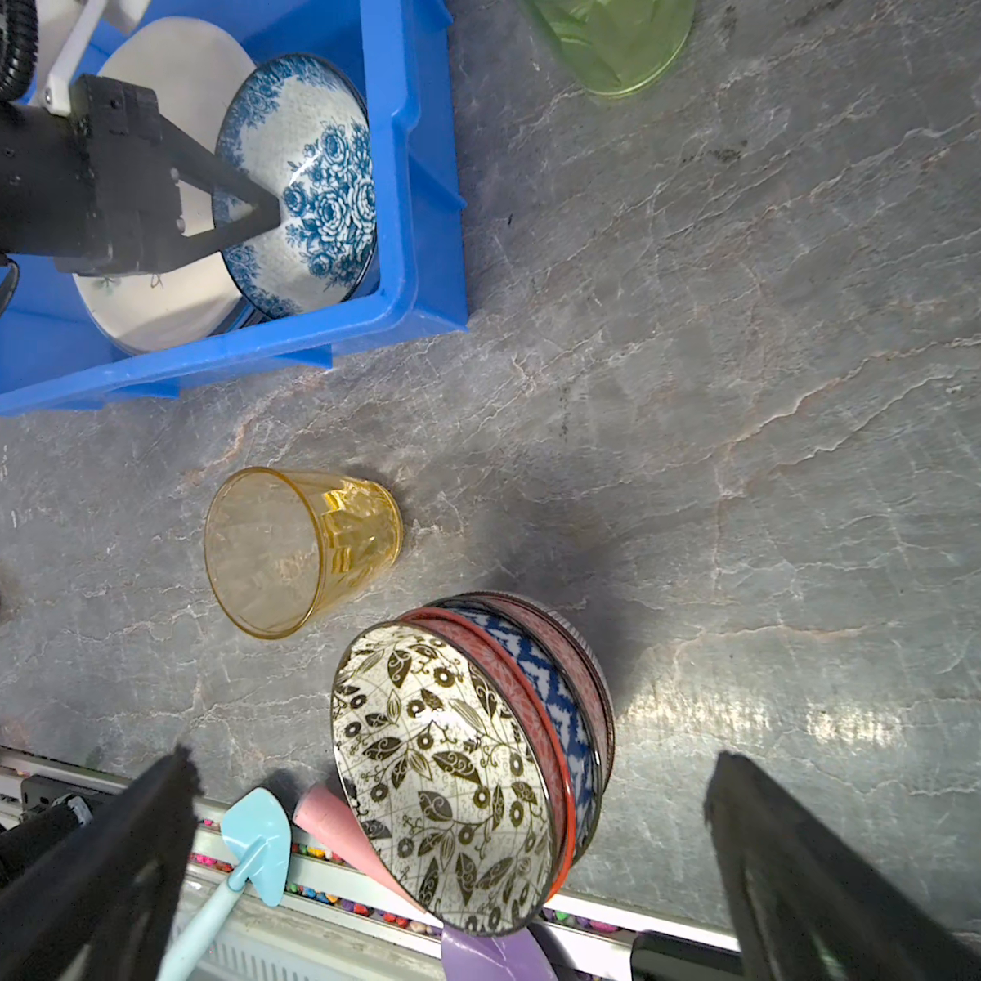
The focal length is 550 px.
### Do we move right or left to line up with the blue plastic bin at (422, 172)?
Left

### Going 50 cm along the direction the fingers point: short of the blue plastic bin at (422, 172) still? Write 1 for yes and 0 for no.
0

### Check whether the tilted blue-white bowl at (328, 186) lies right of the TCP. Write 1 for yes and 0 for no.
0

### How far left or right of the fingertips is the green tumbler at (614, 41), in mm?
Right: 71 mm

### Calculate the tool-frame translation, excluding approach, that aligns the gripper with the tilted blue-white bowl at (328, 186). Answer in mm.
Left: 64 mm; up: 83 mm

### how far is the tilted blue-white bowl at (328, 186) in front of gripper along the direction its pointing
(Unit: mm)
279 mm

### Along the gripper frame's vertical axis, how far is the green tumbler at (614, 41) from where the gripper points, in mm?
Up: 135 mm

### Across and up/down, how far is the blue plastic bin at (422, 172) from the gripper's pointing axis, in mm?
Left: 10 mm; up: 89 mm

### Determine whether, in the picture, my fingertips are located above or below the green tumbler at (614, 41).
Below

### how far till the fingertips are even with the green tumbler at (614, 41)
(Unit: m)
0.22 m

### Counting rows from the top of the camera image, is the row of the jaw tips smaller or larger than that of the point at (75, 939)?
Smaller

